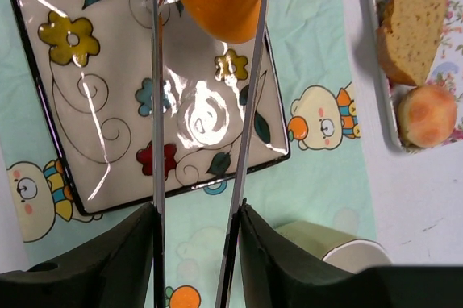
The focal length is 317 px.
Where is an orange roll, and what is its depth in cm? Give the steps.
Position in the image: (223, 5)
Edges: (187, 10), (259, 10)
Size in pixels = 259 - 187 = 72 px
Real size ≈ 4.7 cm
Depth = focal length * real size / size in pixels = 317 * 4.7 / 72 = 20.7 cm
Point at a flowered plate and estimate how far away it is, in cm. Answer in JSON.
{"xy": [126, 74], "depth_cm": 28.7}
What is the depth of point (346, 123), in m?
0.35
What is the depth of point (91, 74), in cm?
28.0
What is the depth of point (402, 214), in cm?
37.9
